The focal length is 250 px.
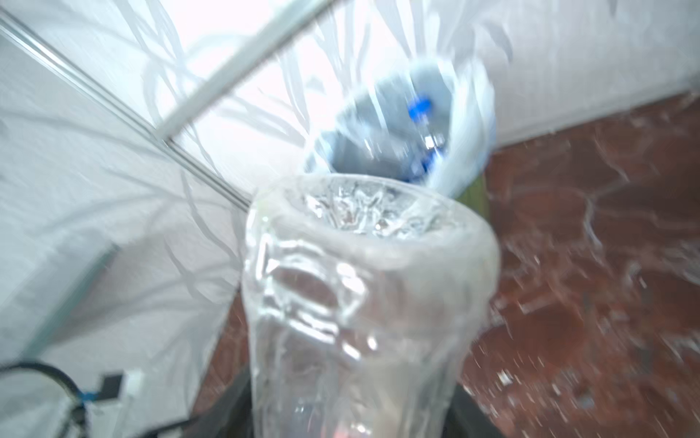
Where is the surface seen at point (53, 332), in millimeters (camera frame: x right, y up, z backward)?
(-608, -219, -520)

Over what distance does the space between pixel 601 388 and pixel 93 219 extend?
0.969 metres

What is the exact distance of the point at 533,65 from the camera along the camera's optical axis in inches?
16.68

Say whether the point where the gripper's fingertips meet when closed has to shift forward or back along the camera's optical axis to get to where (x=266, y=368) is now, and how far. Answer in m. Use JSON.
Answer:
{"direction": "back", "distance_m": 0.033}

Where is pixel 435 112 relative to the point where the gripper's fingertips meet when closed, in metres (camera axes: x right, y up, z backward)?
(0.130, 0.190, -0.246)

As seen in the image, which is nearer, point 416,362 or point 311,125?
point 416,362

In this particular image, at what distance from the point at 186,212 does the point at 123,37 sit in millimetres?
423

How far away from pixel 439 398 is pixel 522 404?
0.343 meters

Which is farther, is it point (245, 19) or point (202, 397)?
point (202, 397)

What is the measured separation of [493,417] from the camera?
1.030 feet

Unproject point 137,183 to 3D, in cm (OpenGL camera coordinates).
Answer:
(-56.2, 9.7, -68.0)

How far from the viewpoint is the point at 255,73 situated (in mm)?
528

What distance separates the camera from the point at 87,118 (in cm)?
61.9

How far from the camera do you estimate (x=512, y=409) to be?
308 millimetres

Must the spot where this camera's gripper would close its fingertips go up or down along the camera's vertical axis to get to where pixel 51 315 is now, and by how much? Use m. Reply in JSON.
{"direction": "down", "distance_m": 0.134}

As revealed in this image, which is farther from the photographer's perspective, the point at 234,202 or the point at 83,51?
the point at 234,202

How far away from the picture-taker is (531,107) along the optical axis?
0.476 meters

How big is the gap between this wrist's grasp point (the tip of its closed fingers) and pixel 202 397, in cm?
73.4

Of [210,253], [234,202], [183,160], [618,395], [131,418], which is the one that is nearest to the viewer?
[618,395]

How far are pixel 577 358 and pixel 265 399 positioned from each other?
1.291 feet

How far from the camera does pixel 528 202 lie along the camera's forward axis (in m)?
0.420

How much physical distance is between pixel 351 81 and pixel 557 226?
435mm

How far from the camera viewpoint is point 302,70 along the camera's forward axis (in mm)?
505

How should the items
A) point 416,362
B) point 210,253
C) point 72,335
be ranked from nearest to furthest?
point 416,362
point 72,335
point 210,253

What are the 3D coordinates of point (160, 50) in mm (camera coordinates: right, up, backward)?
(-378, 334, -516)

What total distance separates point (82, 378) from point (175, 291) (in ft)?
0.778

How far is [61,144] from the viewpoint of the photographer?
1.889 feet
